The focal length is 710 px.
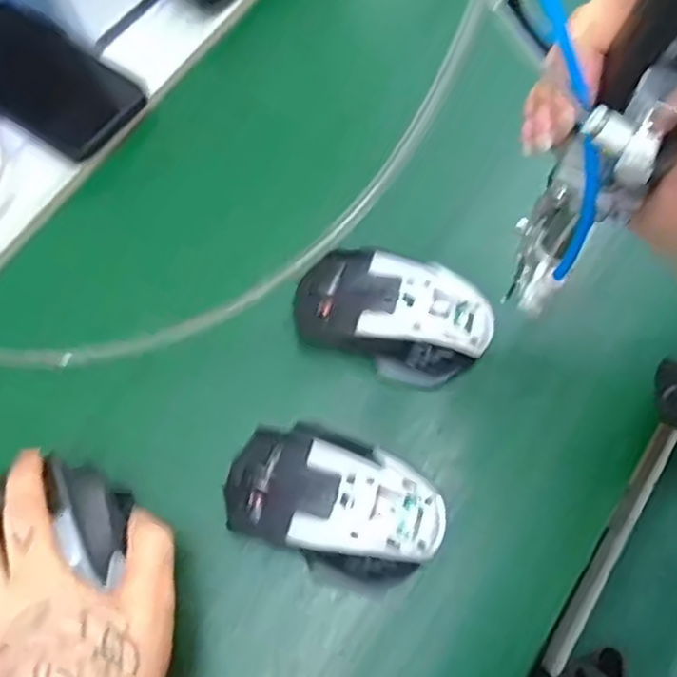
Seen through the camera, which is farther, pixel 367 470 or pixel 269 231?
pixel 269 231

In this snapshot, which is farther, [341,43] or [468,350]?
[341,43]

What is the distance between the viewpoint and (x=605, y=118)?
201 mm

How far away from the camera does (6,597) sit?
1.000ft

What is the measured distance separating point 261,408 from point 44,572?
0.158 meters

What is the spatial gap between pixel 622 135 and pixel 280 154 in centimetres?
46.0

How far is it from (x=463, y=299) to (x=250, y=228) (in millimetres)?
284

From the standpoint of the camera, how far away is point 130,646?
0.998 feet

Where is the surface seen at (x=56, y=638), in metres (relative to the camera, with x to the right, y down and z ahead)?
(-0.117, 0.125, 0.295)

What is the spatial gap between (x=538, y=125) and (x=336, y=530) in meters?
0.214

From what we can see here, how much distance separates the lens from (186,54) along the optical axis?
1.717 feet

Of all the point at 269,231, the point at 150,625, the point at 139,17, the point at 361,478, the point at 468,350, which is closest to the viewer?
the point at 150,625

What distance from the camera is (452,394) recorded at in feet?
1.443

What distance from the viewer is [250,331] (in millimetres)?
437

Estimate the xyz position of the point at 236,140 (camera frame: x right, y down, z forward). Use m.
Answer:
(-0.089, -0.173, 0.621)

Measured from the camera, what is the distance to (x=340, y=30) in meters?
0.588

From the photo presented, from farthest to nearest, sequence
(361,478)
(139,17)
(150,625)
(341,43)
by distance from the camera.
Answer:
(341,43) → (139,17) → (361,478) → (150,625)

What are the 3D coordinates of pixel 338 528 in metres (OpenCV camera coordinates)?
(0.000, 0.096, 0.359)

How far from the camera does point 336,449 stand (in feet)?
1.228

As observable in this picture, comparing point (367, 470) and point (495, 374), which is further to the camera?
point (495, 374)

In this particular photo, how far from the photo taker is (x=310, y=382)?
0.433m

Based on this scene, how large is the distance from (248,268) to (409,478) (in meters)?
0.328

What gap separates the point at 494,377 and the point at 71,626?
269 millimetres
